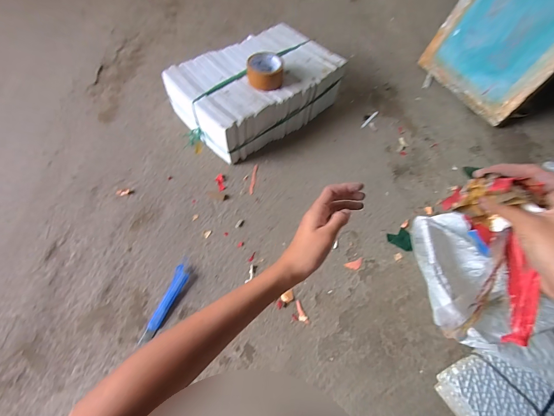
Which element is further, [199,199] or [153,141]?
[153,141]

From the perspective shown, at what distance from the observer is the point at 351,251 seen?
0.687 meters

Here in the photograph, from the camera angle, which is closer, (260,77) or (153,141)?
(260,77)

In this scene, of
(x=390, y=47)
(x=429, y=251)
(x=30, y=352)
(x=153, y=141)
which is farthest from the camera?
(x=390, y=47)

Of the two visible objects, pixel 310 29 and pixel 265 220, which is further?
pixel 310 29

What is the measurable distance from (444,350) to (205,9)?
1.425 m

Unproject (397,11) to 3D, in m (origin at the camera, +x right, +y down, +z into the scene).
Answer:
(0.523, -0.855, 1.262)

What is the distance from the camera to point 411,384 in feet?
1.822

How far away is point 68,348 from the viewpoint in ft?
1.820

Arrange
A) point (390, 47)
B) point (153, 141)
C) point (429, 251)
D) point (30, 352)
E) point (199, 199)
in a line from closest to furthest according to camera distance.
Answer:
point (429, 251)
point (30, 352)
point (199, 199)
point (153, 141)
point (390, 47)

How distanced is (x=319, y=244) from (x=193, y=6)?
1310mm

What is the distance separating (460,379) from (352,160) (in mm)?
544

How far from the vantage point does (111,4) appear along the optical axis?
1.186 meters

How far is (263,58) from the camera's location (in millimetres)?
755

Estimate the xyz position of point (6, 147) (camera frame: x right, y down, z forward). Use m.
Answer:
(-0.699, -0.156, 0.765)

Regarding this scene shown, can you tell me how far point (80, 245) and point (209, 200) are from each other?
0.296 metres

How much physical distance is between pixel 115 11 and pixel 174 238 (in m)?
1.046

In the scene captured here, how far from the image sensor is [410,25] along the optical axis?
1.200m

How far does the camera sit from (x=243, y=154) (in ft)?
2.601

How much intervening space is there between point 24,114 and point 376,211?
994mm

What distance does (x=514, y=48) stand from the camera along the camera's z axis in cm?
83.4

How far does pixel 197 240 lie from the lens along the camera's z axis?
680 millimetres

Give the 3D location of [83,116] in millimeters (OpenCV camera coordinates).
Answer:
(-555, -264, 849)
